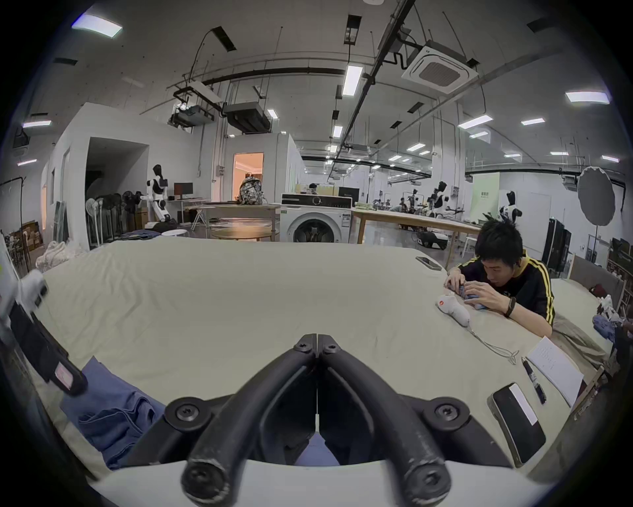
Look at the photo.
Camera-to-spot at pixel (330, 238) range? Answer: 164cm
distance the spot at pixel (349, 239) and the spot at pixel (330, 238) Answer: 18cm
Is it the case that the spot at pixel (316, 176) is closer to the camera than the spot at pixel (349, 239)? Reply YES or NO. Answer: NO
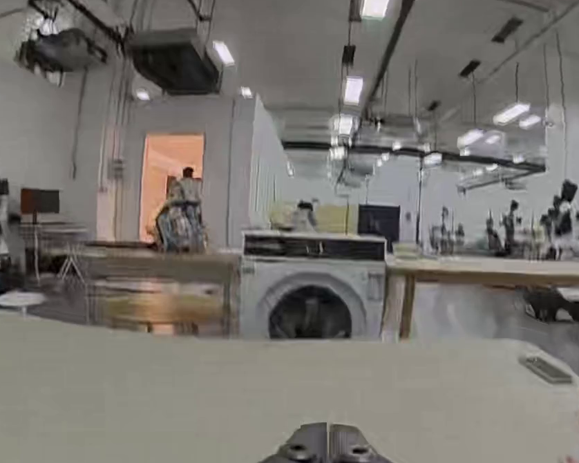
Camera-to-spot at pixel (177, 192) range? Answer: 191cm
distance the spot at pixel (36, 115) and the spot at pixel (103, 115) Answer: 113cm
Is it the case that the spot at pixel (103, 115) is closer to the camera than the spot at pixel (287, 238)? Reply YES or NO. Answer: NO
